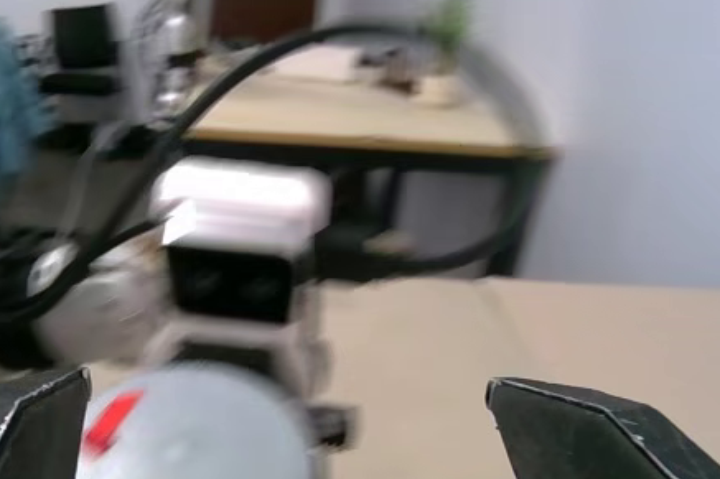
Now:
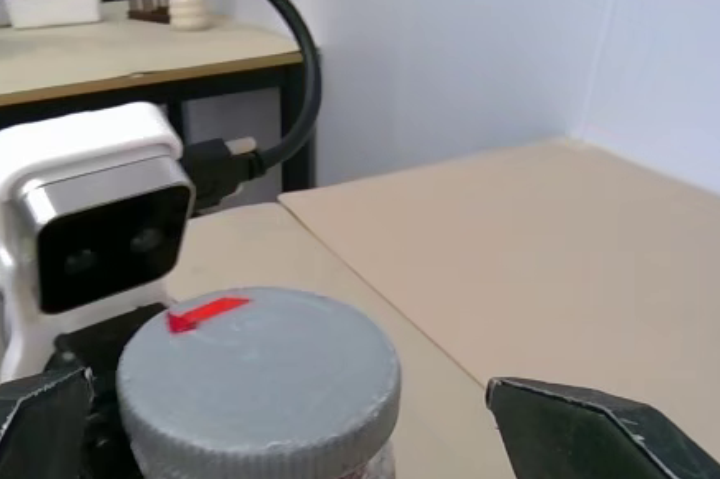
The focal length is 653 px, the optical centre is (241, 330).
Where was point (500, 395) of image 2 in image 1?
on the gripper
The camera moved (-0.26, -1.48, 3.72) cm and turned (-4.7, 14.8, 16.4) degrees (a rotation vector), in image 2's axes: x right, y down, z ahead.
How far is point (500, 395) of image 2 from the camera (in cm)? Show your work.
In image 1: it moves with the camera, so can't triangulate
Depth ~ 10.0 cm
